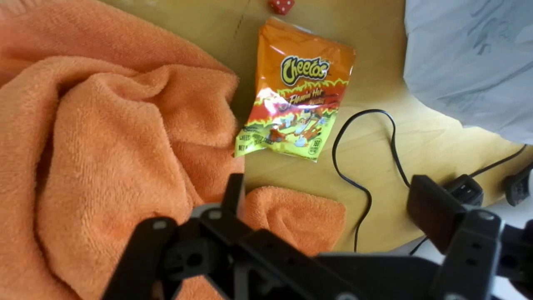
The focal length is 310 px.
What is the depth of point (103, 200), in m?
0.191
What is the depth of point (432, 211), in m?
0.137
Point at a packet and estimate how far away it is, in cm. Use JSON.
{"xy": [303, 95], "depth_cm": 25.6}
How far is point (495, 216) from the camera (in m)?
0.115
